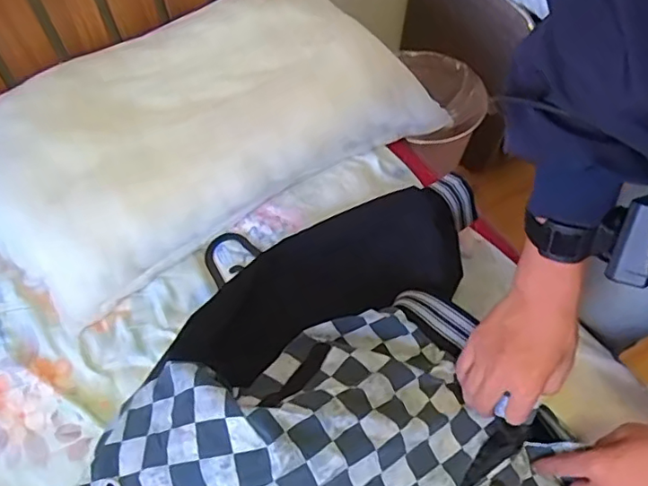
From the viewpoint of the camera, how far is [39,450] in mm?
573

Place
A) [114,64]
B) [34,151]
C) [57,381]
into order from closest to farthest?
[57,381]
[34,151]
[114,64]

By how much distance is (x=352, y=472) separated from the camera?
19.62 inches

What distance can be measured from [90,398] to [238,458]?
0.723ft

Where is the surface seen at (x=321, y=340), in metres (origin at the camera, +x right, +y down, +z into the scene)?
(-0.003, 0.102, 0.582)

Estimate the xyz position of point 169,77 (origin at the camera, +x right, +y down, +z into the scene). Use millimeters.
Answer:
(-210, -225, 739)

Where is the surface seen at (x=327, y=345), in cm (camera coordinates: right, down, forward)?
(0.3, 10.6, 57.0)

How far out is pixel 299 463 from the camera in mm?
471

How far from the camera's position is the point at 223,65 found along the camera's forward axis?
76.5 centimetres

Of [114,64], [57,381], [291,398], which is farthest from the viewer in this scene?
[114,64]

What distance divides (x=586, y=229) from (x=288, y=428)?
294 millimetres

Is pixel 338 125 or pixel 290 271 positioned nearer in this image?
pixel 290 271

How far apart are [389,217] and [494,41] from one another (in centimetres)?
65.7

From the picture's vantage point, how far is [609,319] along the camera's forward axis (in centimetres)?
65.9

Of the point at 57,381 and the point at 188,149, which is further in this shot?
the point at 188,149

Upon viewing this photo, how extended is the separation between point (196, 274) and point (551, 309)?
0.405 metres

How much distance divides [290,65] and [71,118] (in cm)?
29.9

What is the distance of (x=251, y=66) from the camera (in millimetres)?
766

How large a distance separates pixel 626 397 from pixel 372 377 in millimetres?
313

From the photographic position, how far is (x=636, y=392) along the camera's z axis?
25.41 inches

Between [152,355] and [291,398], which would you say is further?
[152,355]

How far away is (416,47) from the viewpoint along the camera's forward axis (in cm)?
119.1

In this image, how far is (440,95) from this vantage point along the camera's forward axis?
1.170 m
